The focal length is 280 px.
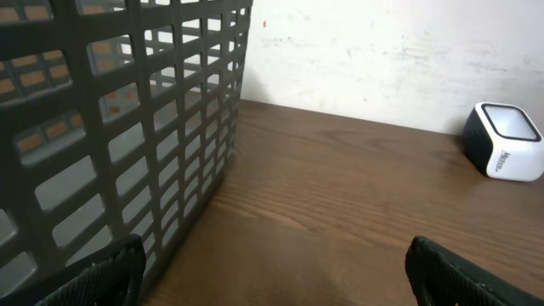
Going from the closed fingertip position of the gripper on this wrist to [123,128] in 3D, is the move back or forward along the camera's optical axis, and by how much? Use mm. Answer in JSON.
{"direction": "forward", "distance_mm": 41}

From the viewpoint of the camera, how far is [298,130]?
1.717ft

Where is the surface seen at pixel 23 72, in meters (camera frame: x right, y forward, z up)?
(-0.261, 0.284, 0.084)

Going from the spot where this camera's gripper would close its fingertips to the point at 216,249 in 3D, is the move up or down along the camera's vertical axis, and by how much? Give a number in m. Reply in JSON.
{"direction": "down", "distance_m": 0.066}

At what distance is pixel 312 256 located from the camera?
0.946ft

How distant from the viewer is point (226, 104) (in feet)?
0.913

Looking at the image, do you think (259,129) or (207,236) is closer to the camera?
(207,236)

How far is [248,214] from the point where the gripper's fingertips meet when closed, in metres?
0.240

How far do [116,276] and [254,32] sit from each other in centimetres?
55.3

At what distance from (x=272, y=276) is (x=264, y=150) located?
0.225m

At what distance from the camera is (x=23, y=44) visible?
0.083 meters

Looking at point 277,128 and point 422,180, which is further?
point 277,128

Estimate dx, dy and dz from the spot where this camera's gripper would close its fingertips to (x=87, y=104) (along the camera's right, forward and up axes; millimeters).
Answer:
(-75, 17, 54)

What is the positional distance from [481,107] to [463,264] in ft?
1.674

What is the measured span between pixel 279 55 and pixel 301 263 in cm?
42.5

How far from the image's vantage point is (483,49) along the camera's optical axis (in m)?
0.480

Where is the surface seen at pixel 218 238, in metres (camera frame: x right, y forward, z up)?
(-0.060, 0.297, -0.092)

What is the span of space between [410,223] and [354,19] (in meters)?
0.373

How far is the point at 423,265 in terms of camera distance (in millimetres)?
86

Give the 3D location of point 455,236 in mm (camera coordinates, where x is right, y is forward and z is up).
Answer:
(216, 326, -99)

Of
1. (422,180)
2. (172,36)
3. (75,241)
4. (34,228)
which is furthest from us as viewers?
(422,180)

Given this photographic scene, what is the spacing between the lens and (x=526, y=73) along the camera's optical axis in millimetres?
482

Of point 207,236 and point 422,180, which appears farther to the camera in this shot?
point 422,180

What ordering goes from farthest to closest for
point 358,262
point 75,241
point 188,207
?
point 358,262 → point 188,207 → point 75,241

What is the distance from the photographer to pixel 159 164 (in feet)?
0.590

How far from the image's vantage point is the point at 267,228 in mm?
316

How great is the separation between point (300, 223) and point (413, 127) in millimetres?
383
